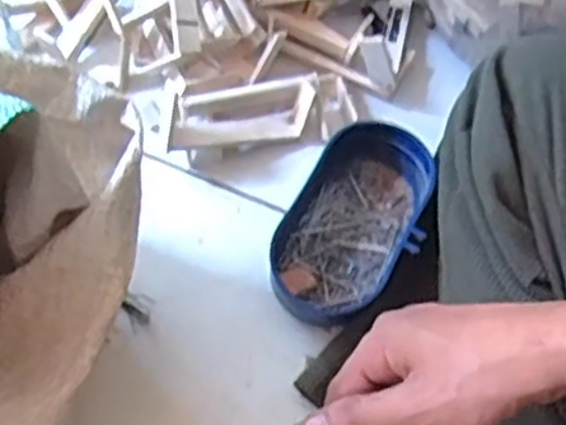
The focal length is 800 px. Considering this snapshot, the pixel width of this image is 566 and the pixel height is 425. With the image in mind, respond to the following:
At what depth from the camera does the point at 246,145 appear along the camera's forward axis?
2.038ft

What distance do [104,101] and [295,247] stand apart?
20.3 centimetres

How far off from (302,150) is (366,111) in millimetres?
71

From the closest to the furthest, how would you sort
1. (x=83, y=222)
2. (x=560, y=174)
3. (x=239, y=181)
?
(x=83, y=222) < (x=560, y=174) < (x=239, y=181)

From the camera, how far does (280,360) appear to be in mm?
560

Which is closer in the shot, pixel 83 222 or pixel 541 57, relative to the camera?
pixel 83 222

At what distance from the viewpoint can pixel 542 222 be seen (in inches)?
19.13

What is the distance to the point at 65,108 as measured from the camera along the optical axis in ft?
1.393

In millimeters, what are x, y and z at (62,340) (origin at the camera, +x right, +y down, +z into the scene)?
(-117, 68, 422)

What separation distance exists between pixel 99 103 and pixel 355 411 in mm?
210

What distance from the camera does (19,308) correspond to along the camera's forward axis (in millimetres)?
434

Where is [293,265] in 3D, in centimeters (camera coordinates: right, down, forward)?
(0.7, 3.8, 57.4)

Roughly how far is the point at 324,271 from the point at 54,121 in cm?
23.6

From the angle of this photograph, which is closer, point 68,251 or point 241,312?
point 68,251

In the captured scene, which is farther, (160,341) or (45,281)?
(160,341)

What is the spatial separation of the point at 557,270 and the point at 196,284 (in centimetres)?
24.5

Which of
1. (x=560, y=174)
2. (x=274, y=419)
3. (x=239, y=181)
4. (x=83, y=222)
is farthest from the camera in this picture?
(x=239, y=181)

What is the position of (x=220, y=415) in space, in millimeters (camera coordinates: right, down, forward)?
(-42, 137, 541)

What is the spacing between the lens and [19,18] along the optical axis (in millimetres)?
644

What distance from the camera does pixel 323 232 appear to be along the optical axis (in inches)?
23.28

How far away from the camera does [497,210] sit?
0.485 metres

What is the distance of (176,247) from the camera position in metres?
0.585
